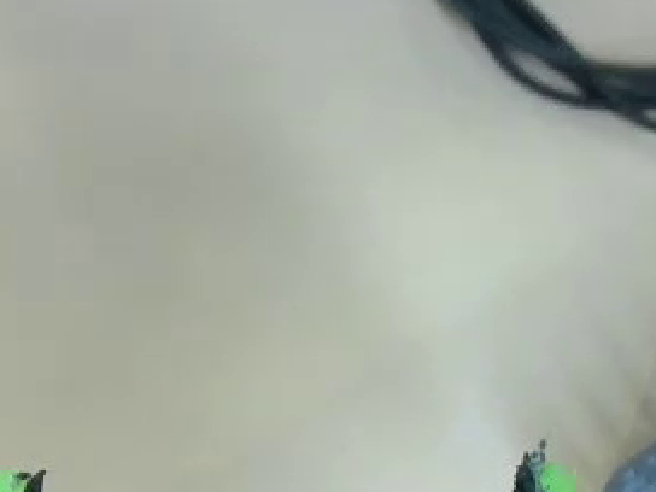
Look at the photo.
**Question:** Taking depth into account, what's the distance between the point at (635, 237) and the point at (507, 59) in inches? Digits only.
**Answer:** 3.1

**Question:** Could you estimate how far the point at (382, 309) is from the camera in inches? Digits only.
**Answer:** 11.7

**Question:** Tell me the distance from the camera to the point at (635, 237). In inches, please. Digits only.
**Answer:** 11.9

**Question:** Checking: how far is the point at (507, 59) from my camera right now in inches? Digits only.
**Answer:** 11.7

**Question:** Could you estimate how far the point at (237, 334) is from the camera in inches? Digits only.
**Answer:** 11.6

